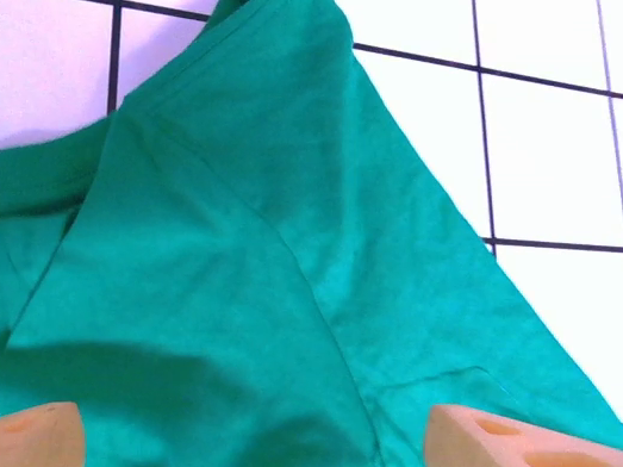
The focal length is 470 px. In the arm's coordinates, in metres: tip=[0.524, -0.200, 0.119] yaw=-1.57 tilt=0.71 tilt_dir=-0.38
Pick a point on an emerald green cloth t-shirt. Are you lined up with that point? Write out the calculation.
Emerald green cloth t-shirt: at (231, 267)
Going straight down, the gripper lands at: (173, 386)
Offset right in the picture ~ 0.023 m
Offset up in the picture ~ 0.050 m
Picture right, in the arm's axes = (cos(yaw), sin(yaw)) = (cos(-1.57), sin(-1.57)) = (0.001, -1.000)
Picture up, in the arm's axes = (-sin(yaw), cos(yaw)) = (1.000, 0.001)
Move = offset right * picture right + offset up * picture up = 0.023 * (0.001, -1.000) + 0.050 * (1.000, 0.001) = (0.050, -0.023) m
New position = tip + move = (0.524, -0.200) + (0.050, -0.023) = (0.574, -0.223) m
Length of the move = sqrt(0.050**2 + (-0.023)**2) = 0.055 m
Lined up (within 0.02 m)? 0.055 >= 0.02, so no
